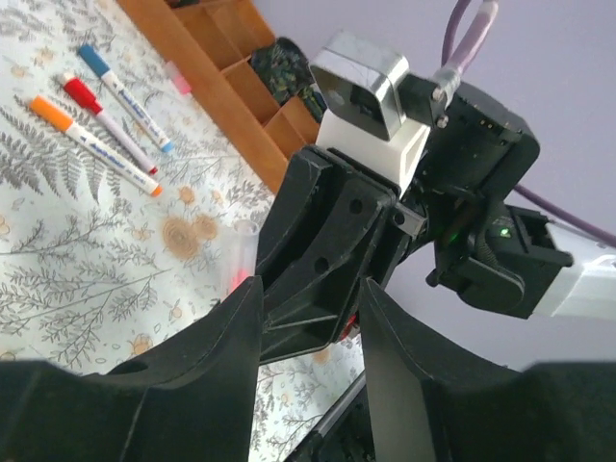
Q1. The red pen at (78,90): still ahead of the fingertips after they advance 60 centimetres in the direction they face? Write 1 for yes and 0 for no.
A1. 0

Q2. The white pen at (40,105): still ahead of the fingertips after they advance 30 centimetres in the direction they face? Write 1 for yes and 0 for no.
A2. 0

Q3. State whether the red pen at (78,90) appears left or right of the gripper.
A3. Left.

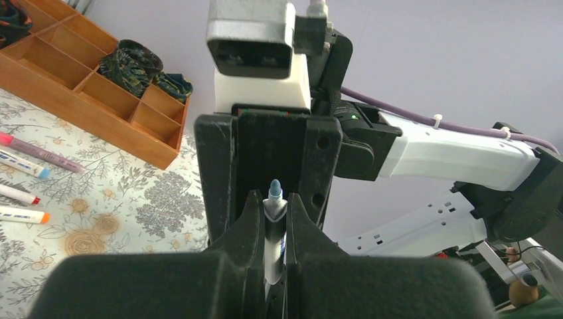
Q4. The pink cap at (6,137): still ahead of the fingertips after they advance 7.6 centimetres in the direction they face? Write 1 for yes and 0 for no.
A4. 1

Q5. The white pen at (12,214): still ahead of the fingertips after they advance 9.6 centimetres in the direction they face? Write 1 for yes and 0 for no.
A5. 0

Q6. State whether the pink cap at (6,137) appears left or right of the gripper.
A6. Left.

